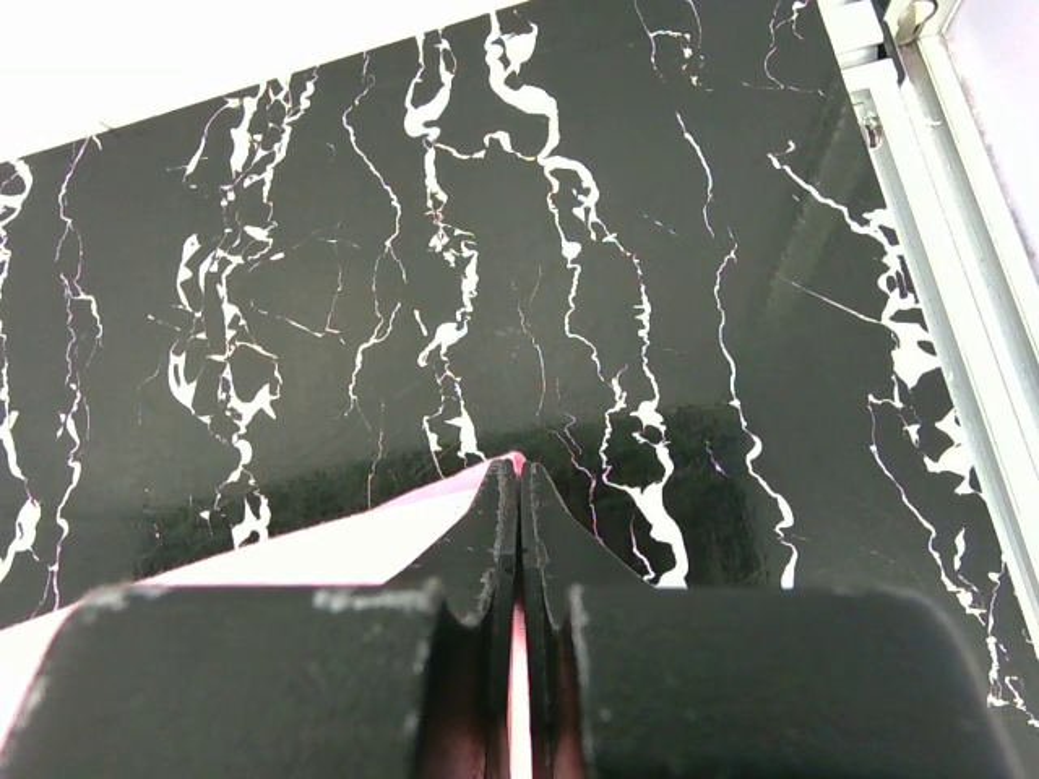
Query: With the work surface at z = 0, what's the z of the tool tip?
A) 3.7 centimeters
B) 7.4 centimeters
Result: B
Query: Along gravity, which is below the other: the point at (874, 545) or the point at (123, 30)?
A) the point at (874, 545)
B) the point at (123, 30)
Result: A
